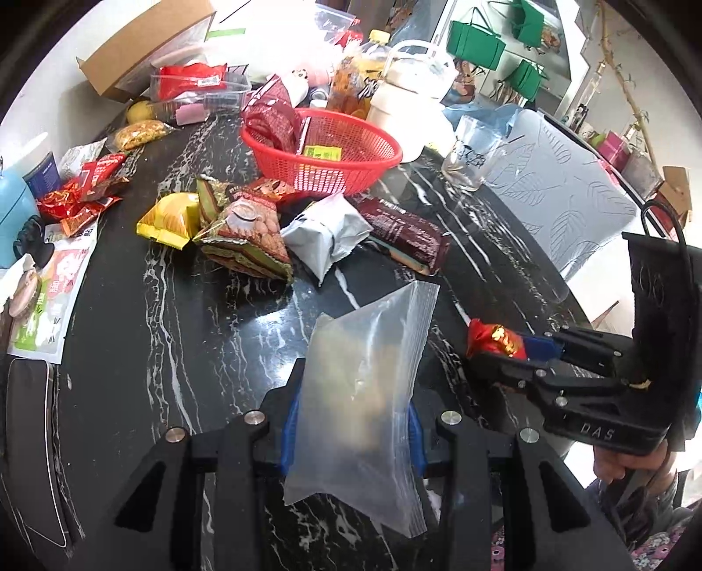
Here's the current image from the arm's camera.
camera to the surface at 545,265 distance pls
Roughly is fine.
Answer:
around 331 mm
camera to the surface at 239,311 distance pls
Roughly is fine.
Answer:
around 175 mm
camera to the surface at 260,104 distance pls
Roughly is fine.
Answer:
around 218 mm
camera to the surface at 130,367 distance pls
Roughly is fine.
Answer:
around 128 mm
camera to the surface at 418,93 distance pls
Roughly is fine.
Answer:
around 272 mm
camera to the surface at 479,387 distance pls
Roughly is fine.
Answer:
around 185 mm
